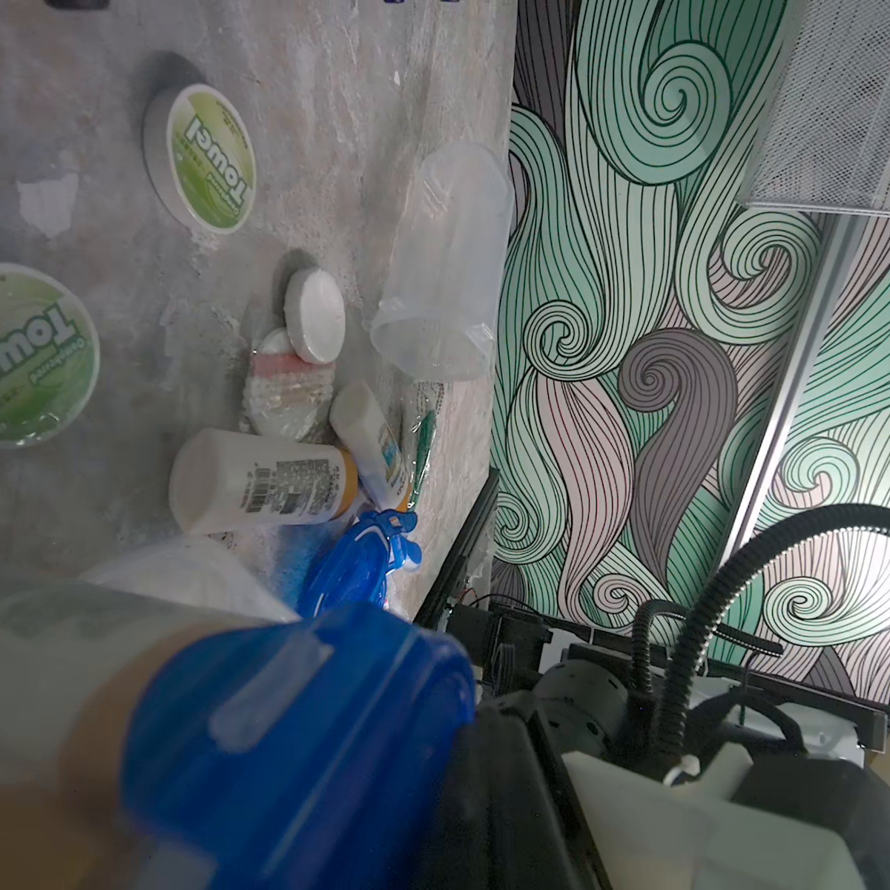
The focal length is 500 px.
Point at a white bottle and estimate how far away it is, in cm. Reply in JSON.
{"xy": [242, 480], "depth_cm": 20.2}
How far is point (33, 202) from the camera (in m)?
0.14
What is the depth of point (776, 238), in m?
0.64
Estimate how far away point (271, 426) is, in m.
0.24
